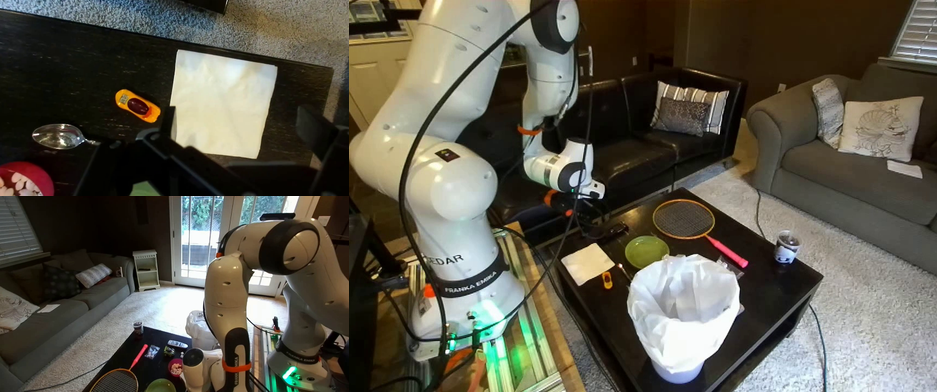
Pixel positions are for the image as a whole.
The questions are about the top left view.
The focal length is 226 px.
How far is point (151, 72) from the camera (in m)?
0.359
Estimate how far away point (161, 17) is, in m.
0.776
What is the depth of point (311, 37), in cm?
79.2
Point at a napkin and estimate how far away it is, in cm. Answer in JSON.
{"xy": [223, 104], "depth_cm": 37.3}
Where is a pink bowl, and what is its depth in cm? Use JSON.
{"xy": [30, 180], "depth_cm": 37.2}
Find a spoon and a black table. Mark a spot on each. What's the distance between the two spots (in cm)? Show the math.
Spoon: at (60, 136), depth ~ 35.5 cm
Black table: at (73, 67), depth ~ 35.1 cm
Gap in the image plane ~ 11.1 cm
Depth gap = 35.5 - 35.1 = 0.4 cm
Straight-line distance = sqrt(gap in the image plane**2 + depth gap**2) = sqrt(11.1**2 + 0.4**2) = 11.1 cm
